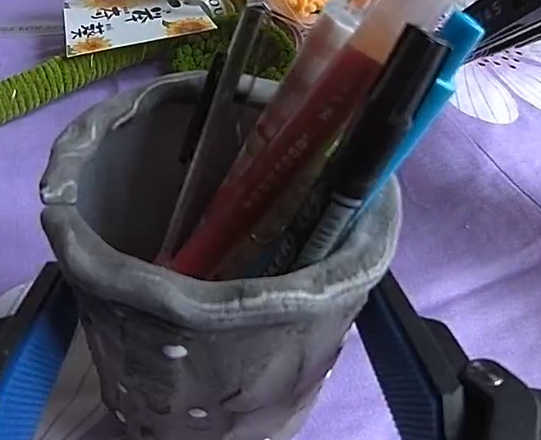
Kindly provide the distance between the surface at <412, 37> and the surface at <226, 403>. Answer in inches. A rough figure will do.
3

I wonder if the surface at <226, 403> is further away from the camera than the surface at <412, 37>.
Yes.

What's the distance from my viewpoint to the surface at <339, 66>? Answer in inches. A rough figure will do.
3

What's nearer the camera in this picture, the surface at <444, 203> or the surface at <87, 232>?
surface at <87, 232>

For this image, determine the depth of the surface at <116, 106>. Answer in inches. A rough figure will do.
4

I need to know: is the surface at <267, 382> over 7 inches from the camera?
No.

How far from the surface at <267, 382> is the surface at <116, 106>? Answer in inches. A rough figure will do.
3

